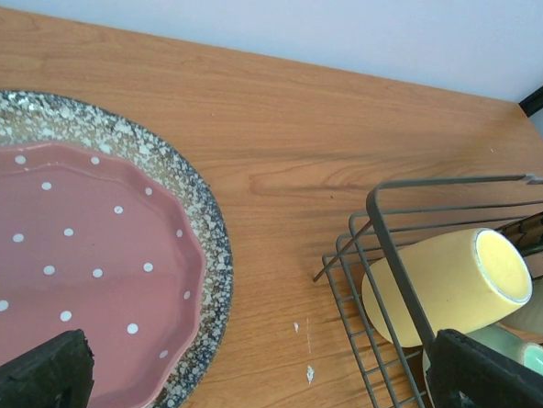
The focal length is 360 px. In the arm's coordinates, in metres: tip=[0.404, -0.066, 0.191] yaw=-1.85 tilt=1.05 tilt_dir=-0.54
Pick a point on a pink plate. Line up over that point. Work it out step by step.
Pink plate: at (75, 243)
Spot straight below the gripper: (153, 405)
Gap right in the picture ≈ -0.068 m
Gap up in the picture ≈ 0.097 m
Picture right, in the arm's axes = (cos(yaw), sin(yaw)) = (cos(-1.85), sin(-1.85)) = (-0.276, -0.961)
Picture up, in the arm's axes = (-sin(yaw), cos(yaw)) = (0.961, -0.276)
Move = gap right × picture right + gap up × picture up = -0.068 × (-0.276, -0.961) + 0.097 × (0.961, -0.276) = (0.112, 0.039) m
New position = tip + move = (0.404, -0.066) + (0.112, 0.039) = (0.516, -0.027) m
Distance to move = √(0.112² + 0.039²) = 0.119 m
Lined up before the move (within 0.02 m)? 0.119 ≥ 0.02, so no
